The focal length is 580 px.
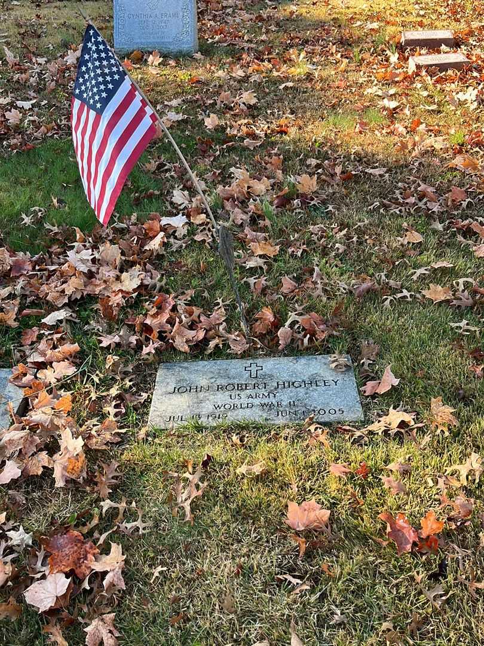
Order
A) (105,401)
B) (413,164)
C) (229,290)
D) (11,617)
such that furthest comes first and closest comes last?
1. (413,164)
2. (229,290)
3. (105,401)
4. (11,617)

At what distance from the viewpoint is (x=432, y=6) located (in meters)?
10.0

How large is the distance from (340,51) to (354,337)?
649 cm

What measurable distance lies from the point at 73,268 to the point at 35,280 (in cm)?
28

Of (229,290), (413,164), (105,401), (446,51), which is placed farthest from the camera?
(446,51)

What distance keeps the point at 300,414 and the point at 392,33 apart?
25.6 feet

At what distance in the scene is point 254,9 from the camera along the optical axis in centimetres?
1062

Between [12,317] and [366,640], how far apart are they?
9.64 ft

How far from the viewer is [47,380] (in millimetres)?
3467

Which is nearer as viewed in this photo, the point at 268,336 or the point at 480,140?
the point at 268,336

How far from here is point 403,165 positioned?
5543mm

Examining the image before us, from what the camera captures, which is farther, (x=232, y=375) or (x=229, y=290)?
(x=229, y=290)

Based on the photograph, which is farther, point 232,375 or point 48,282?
point 48,282

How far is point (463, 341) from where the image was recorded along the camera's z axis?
137 inches

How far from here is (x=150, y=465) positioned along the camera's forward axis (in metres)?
2.93

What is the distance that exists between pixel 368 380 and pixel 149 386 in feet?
4.17

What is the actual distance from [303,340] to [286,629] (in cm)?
172

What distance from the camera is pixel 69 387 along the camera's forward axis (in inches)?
136

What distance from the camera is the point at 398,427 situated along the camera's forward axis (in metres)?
2.98

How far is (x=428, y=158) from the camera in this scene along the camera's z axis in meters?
5.59

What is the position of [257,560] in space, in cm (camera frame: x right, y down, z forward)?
(7, 100, 246)

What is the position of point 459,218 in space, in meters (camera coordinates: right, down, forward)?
(1.76, -0.84, 4.70)

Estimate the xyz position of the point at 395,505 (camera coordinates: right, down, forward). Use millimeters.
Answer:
(685, 812, 2596)
